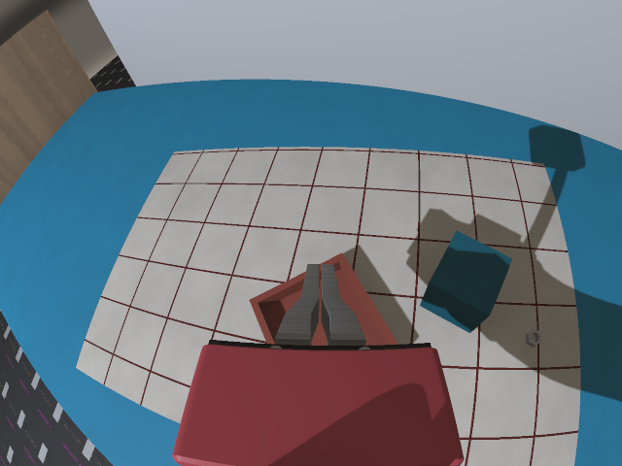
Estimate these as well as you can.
Find the depth of the cube at (466, 282). A rough figure will do. 202 mm
Which is closer: the nut at (536, 336), point (66, 84)? the nut at (536, 336)
camera to point (259, 34) distance pls
A rough figure will do. 579 mm
So which is further, point (195, 170) or point (480, 187)? point (195, 170)
What's the as-the-crow-flies distance from the nut at (536, 336) to the cube at (466, 282)? A rough figure will do. 97 mm
